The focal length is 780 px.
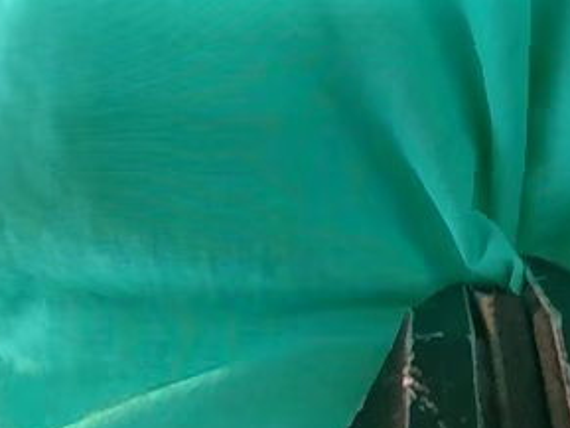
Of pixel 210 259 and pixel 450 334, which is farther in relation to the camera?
pixel 210 259

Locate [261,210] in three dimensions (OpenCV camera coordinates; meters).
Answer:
(-0.003, 0.000, 0.092)

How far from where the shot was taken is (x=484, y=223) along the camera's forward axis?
8.5 cm

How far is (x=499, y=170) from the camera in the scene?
0.08 metres

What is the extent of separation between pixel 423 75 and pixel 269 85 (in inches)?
0.65

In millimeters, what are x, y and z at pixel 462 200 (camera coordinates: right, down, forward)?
(20, -2, 86)

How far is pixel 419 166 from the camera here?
0.09 metres

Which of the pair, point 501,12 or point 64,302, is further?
point 64,302

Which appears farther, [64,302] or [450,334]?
[64,302]

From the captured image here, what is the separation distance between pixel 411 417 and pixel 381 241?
2.9 cm

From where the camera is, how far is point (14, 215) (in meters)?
0.10

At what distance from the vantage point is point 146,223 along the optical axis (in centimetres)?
9.4

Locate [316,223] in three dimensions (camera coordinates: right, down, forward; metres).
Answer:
(0.004, 0.001, 0.091)

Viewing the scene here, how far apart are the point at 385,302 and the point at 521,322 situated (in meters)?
0.02

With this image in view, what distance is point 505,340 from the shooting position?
73 mm

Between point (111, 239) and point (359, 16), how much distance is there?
0.04 m

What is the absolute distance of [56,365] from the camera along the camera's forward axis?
0.358 feet

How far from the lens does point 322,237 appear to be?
92 mm

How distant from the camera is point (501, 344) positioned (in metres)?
0.07
